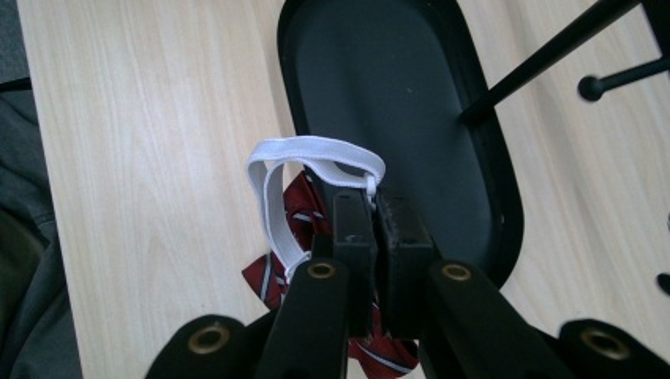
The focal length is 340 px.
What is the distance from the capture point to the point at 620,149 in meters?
0.305

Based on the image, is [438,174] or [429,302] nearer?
[429,302]

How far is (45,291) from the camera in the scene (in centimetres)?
33.4

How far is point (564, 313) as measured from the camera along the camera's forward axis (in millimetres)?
284

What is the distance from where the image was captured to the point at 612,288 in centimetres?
28.9

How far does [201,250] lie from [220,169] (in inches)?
2.61

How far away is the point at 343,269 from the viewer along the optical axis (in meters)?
0.071

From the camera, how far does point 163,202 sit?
10.85 inches

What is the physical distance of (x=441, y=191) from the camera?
0.289 metres

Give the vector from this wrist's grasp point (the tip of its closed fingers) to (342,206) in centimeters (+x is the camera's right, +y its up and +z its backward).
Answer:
(-0.7, 0.2, 1.7)

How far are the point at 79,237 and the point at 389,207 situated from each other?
280mm

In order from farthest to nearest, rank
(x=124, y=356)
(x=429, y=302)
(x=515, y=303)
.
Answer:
(x=515, y=303) > (x=124, y=356) > (x=429, y=302)

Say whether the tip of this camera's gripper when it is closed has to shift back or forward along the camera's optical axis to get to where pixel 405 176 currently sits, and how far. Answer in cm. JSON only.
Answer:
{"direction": "forward", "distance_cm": 17.6}

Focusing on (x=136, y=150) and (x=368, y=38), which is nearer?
(x=136, y=150)

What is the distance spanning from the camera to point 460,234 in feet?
0.937

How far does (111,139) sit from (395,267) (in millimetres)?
289

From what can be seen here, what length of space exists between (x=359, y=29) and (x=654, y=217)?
0.307 m

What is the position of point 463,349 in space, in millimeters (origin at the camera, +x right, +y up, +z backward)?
(20, -25, -53)

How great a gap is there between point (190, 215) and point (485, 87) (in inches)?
10.10

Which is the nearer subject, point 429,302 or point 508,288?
point 429,302

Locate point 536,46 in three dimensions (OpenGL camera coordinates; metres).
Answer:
(0.185, 0.131, -0.312)

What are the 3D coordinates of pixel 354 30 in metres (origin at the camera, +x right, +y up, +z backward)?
(0.018, 0.139, -0.301)

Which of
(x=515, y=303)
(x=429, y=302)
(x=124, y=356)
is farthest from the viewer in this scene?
(x=515, y=303)

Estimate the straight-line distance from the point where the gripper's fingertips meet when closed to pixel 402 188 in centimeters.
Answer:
18.1

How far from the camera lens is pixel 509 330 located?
0.054 m

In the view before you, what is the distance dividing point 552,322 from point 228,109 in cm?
32.3

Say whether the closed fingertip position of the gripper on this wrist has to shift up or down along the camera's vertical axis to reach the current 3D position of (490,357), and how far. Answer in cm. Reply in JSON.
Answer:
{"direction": "down", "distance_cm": 1.7}
